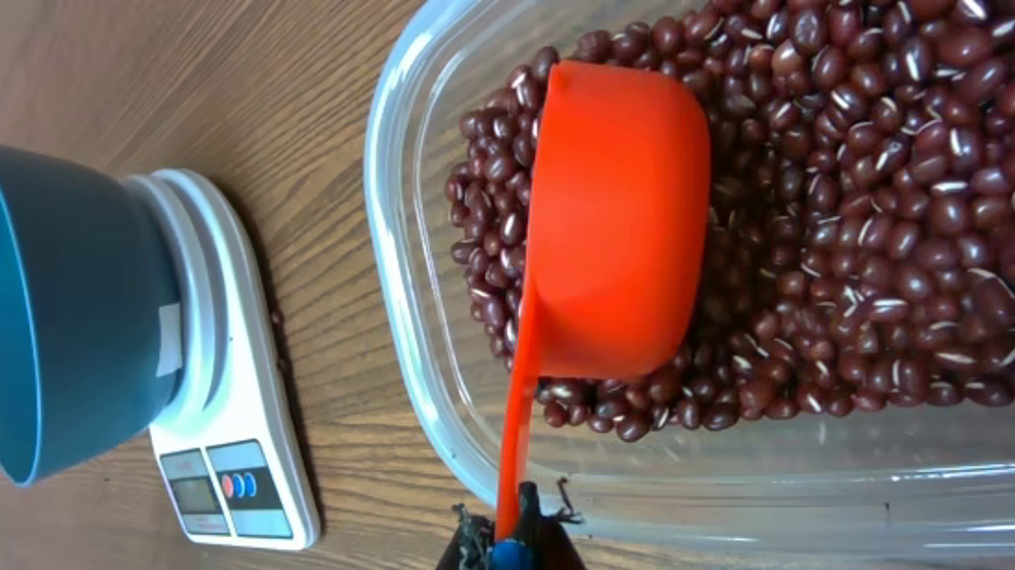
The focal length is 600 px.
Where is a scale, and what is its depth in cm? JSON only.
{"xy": [223, 432], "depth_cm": 32.5}
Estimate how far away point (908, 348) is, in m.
0.112
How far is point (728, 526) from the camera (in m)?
0.176
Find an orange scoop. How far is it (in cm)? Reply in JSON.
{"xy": [621, 167], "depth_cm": 10.2}
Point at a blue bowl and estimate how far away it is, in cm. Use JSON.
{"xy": [58, 260], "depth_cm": 24.3}
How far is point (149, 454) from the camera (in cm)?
46.1
